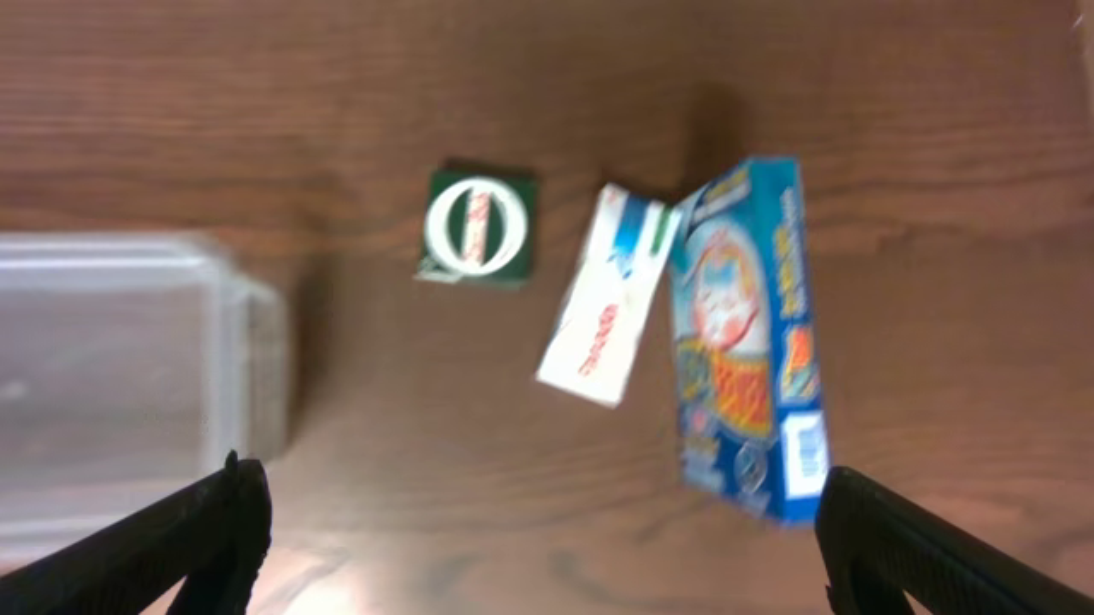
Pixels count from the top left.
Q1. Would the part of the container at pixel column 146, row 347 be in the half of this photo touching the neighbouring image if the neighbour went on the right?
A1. no

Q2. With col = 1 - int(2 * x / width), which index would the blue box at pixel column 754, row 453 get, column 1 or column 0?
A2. column 0

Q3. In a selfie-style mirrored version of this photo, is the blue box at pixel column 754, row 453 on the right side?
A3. no

